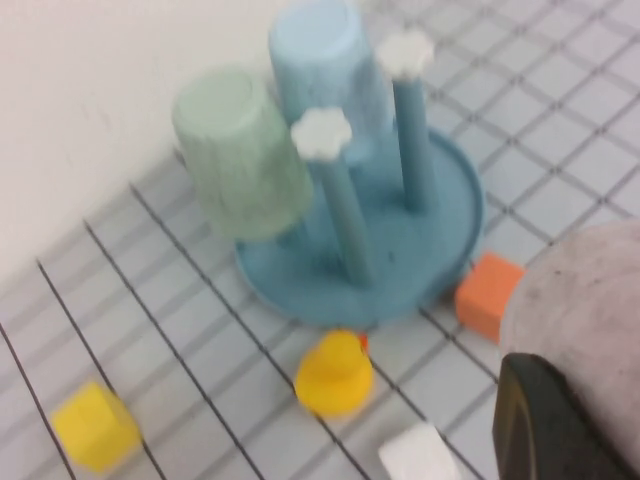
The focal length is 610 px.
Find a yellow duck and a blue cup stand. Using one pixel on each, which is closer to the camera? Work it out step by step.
Yellow duck: pixel (336, 376), depth ≈ 37.6 cm
Blue cup stand: pixel (450, 235), depth ≈ 44.2 cm
Depths: 37.6 < 44.2
Closer: yellow duck
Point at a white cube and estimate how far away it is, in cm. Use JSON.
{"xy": [420, 456], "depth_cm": 33.1}
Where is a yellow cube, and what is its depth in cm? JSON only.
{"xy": [96, 425], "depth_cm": 38.3}
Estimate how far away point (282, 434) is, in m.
0.389
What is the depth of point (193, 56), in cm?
52.1
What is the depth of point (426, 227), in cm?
45.0
